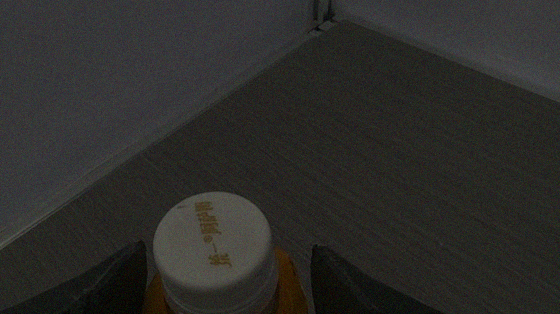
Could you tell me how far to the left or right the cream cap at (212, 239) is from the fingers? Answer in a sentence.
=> That's 0.2cm left.
